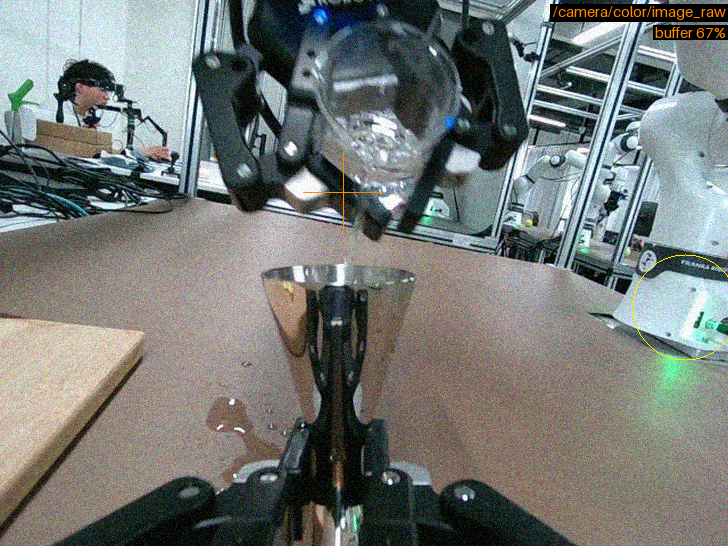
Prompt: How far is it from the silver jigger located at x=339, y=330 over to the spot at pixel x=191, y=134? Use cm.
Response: 130.3

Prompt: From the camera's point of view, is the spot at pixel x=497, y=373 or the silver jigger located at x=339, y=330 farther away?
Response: spot at pixel x=497, y=373

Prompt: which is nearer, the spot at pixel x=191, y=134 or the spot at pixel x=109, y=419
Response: spot at pixel x=109, y=419

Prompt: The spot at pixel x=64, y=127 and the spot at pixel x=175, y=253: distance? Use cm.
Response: 202.9

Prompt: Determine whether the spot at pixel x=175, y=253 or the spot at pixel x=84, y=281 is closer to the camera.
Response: spot at pixel x=84, y=281

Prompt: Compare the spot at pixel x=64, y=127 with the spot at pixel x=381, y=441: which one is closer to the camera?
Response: spot at pixel x=381, y=441

